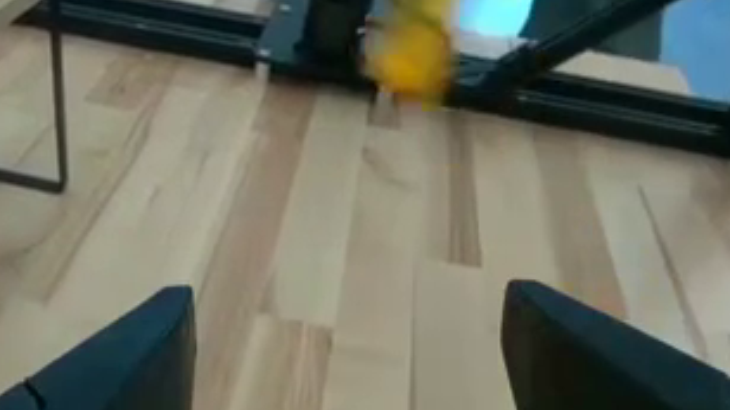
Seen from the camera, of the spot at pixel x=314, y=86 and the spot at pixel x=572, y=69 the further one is the spot at pixel x=572, y=69.
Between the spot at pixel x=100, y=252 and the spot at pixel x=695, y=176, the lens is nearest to the spot at pixel x=100, y=252.
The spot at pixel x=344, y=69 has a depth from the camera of 0.662 m.
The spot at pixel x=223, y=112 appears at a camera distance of 0.604 m.
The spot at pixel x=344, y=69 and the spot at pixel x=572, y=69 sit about 0.250 m from each other.
